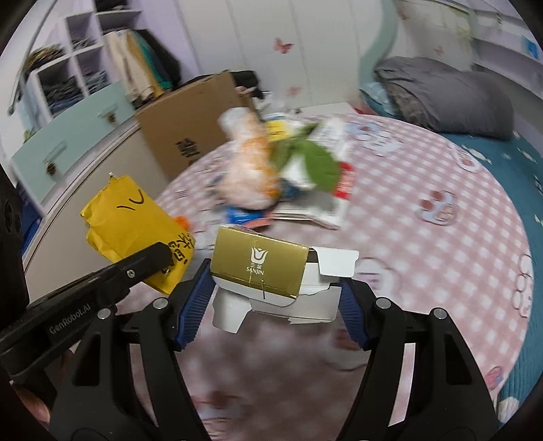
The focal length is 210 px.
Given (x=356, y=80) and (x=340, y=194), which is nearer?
(x=340, y=194)

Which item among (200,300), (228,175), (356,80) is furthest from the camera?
(356,80)

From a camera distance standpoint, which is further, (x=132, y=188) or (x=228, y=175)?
(x=228, y=175)

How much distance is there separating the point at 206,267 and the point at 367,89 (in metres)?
1.49

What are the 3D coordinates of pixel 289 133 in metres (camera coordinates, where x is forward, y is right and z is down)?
(0.226, 0.019, -0.085)

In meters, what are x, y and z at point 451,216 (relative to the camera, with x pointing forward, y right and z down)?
(0.164, 0.192, 0.008)

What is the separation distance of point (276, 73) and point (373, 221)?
1.40 metres

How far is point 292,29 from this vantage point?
984 mm

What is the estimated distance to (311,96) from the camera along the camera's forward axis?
1.33m

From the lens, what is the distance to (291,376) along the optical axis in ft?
0.37

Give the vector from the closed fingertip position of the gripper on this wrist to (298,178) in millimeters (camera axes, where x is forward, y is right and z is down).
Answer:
(54, 21, -63)

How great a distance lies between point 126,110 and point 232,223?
108.9 cm

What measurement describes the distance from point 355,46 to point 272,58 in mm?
580

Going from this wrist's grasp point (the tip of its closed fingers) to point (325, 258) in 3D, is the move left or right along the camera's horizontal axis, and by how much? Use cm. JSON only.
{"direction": "right", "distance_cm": 2.4}

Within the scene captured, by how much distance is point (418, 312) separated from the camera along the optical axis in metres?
0.12

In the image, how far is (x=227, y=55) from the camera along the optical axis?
44.64 inches

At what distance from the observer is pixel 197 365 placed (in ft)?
0.42

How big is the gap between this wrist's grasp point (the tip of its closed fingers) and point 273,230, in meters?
0.09

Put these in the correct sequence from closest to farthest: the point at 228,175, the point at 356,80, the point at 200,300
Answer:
the point at 200,300 → the point at 228,175 → the point at 356,80

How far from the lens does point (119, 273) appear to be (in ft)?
0.30

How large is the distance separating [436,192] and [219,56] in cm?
150.9

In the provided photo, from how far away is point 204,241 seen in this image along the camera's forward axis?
233mm

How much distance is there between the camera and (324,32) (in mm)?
971

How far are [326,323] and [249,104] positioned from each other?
1.24m

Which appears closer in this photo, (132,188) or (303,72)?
(132,188)

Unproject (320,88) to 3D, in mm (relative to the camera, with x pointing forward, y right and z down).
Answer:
(1275, 337, -844)

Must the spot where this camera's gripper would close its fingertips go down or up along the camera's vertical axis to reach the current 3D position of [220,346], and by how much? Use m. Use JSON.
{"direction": "down", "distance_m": 0.076}
